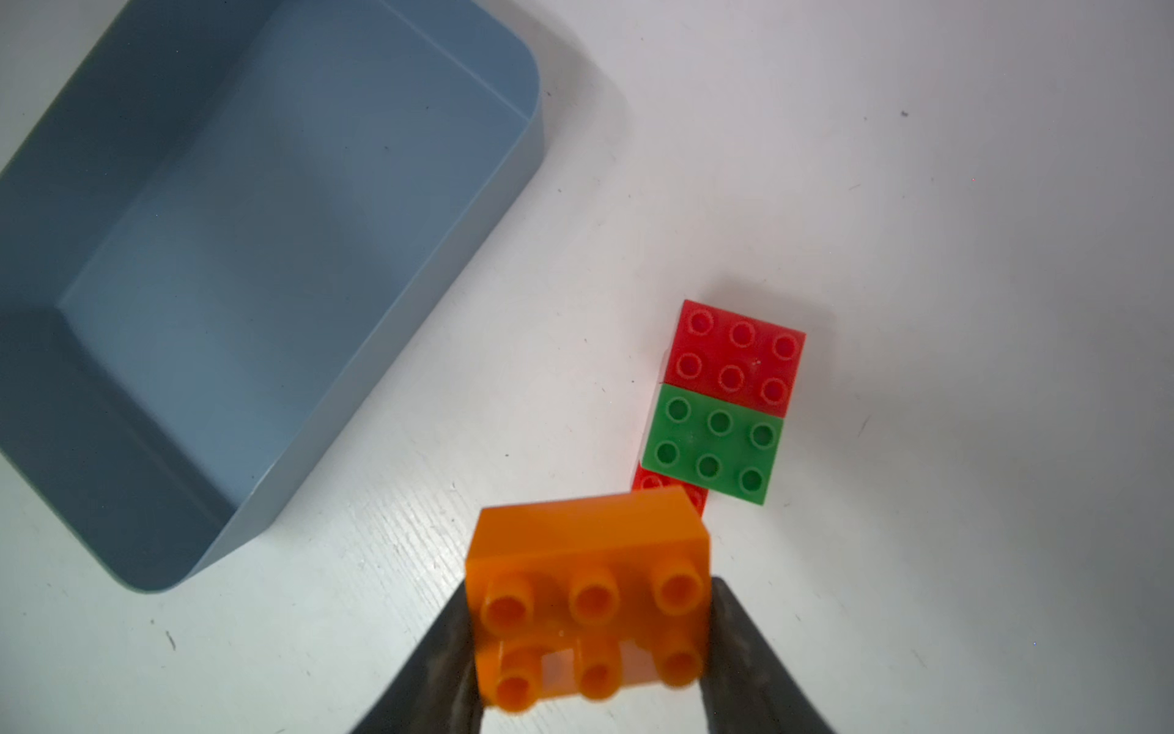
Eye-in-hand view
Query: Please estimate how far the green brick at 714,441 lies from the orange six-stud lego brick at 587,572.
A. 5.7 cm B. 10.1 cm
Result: B
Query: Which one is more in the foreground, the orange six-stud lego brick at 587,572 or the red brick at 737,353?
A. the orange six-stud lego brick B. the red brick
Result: A
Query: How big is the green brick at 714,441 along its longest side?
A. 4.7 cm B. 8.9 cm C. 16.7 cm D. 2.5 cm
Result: A
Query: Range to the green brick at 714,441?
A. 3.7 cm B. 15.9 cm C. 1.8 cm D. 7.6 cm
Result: B
